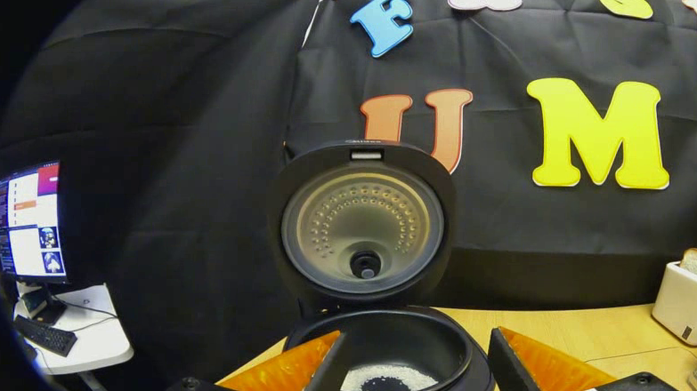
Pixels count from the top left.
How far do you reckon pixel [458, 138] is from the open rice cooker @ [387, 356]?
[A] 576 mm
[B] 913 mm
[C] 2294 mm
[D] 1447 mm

A

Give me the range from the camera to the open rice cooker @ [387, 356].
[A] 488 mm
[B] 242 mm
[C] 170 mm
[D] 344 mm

D

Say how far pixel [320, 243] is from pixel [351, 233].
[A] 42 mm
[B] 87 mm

A

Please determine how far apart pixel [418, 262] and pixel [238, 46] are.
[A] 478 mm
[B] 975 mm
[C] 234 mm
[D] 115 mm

B

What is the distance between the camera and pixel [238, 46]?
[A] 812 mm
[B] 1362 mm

A

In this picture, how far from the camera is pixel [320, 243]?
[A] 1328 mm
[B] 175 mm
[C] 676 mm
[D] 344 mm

D

